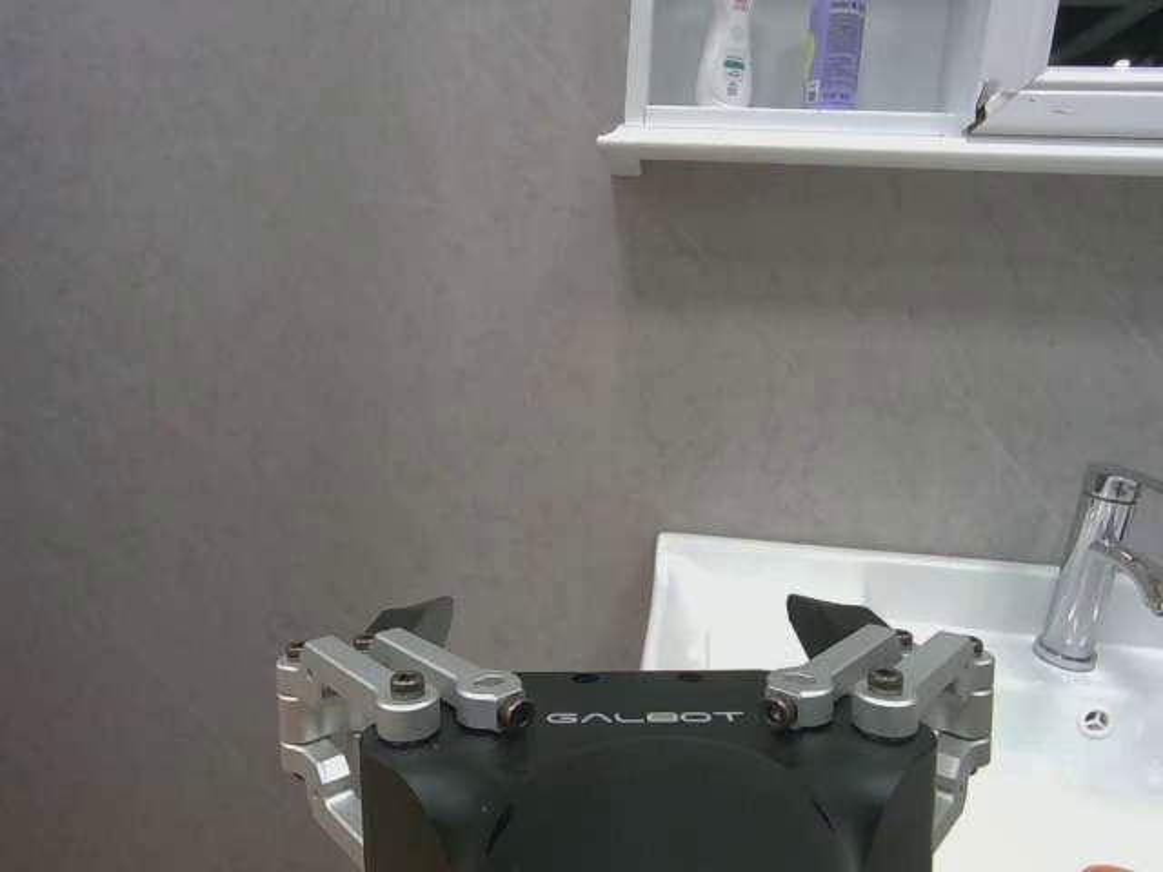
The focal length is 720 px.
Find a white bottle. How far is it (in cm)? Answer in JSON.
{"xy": [724, 71], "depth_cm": 60.3}
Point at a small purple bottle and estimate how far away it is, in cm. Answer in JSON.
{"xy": [838, 44], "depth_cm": 59.1}
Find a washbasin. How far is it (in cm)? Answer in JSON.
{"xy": [1067, 798], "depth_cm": 61.8}
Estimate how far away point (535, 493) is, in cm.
78.1
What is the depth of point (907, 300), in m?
0.689
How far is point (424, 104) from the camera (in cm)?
70.9
